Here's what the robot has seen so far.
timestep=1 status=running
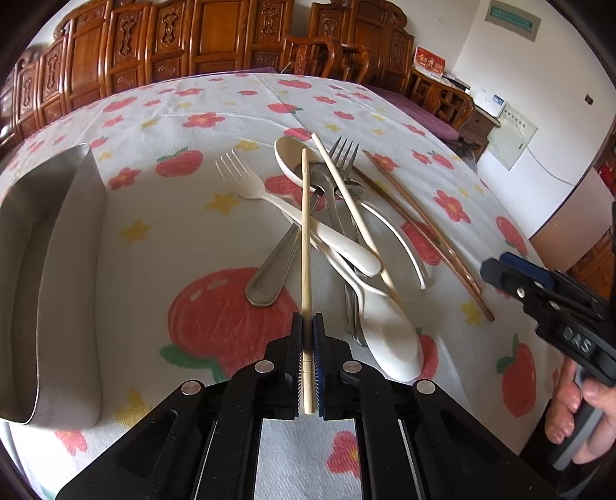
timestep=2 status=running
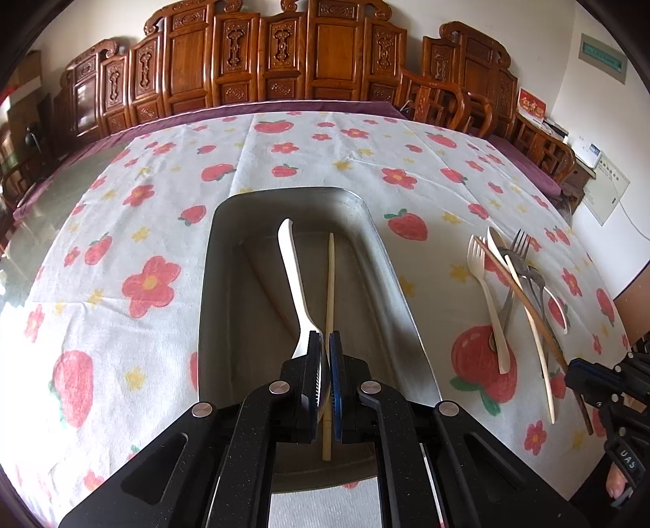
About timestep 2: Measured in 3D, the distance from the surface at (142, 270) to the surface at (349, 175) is 11.1 in.
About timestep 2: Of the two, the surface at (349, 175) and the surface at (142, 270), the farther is the surface at (349, 175).
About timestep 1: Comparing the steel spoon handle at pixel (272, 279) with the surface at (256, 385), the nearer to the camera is the surface at (256, 385).
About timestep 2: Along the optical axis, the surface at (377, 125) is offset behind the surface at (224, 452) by 16.2 in.
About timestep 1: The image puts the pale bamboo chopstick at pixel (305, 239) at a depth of 5.8 in.
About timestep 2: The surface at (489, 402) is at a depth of 6.1 in.
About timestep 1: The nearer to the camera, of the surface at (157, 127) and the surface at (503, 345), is the surface at (503, 345).
